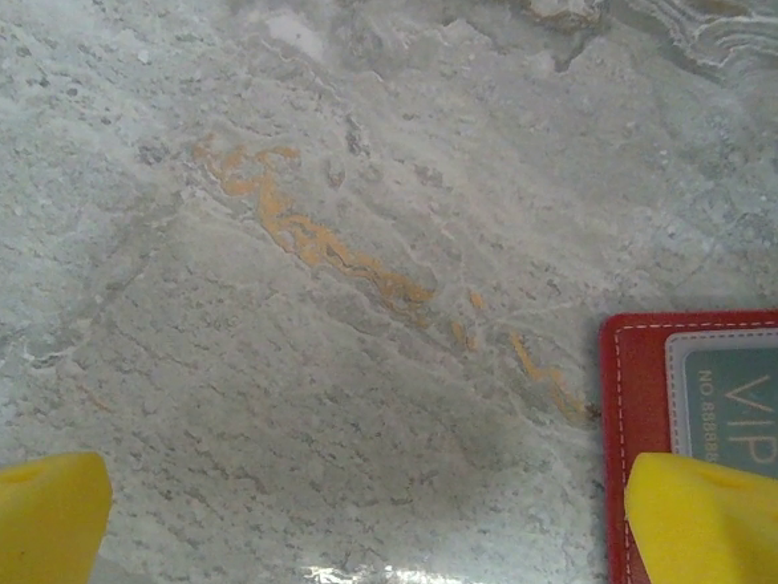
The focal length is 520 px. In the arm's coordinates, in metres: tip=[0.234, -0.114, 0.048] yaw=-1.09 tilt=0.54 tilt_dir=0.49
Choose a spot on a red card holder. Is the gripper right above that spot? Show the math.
Red card holder: pixel (635, 398)
Where the gripper would land: (368, 443)
Gap right in the image ≈ 0.065 m
Gap up in the image ≈ 0.010 m
Image right, in the arm's axes = (cos(yaw), sin(yaw)) = (cos(-1.09), sin(-1.09)) = (0.462, -0.887)
Image up, in the arm's axes = (-sin(yaw), cos(yaw)) = (0.887, 0.462)
Move = gap right · image right + gap up · image up = 0.065 · (0.462, -0.887) + 0.010 · (0.887, 0.462) = (0.039, -0.053) m
New position = tip + move = (0.234, -0.114) + (0.039, -0.053) = (0.273, -0.167) m
Distance to move = √(0.039² + (-0.053)²) = 0.066 m
Lined up (within 0.02 m)? 0.066 ≥ 0.02, so no
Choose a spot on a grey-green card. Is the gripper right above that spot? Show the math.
Grey-green card: pixel (720, 372)
Where the gripper would land: (368, 443)
Gap right in the image ≈ 0.085 m
Gap up in the image ≈ 0.016 m
Image right, in the arm's axes = (cos(yaw), sin(yaw)) = (cos(-1.09), sin(-1.09)) = (0.462, -0.887)
Image up, in the arm's axes = (-sin(yaw), cos(yaw)) = (0.887, 0.462)
Move = gap right · image right + gap up · image up = 0.085 · (0.462, -0.887) + 0.016 · (0.887, 0.462) = (0.053, -0.068) m
New position = tip + move = (0.234, -0.114) + (0.053, -0.068) = (0.287, -0.182) m
Distance to move = √(0.053² + (-0.068)²) = 0.086 m
Lined up (within 0.02 m)? 0.086 ≥ 0.02, so no
